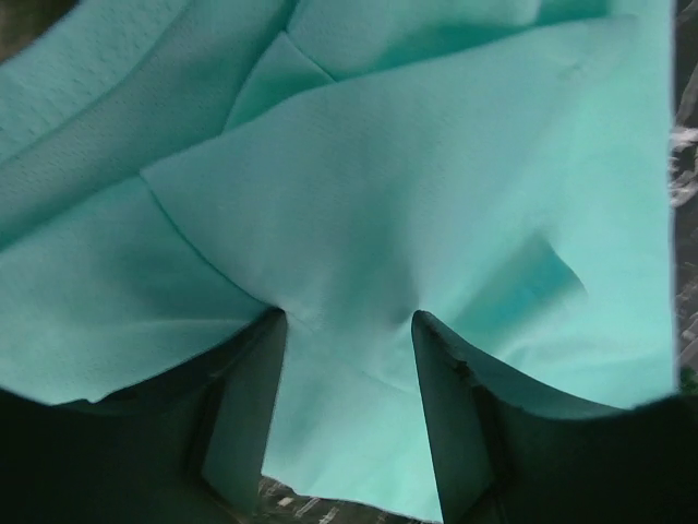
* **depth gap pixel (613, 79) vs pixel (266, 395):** 2.1cm.
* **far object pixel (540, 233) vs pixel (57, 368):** Pixel (540, 233).
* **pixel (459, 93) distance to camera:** 13.3cm.
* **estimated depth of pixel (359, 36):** 11.5cm.
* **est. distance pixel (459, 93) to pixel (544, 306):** 10.7cm.
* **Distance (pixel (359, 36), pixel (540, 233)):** 11.3cm.
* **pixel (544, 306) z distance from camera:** 19.1cm.
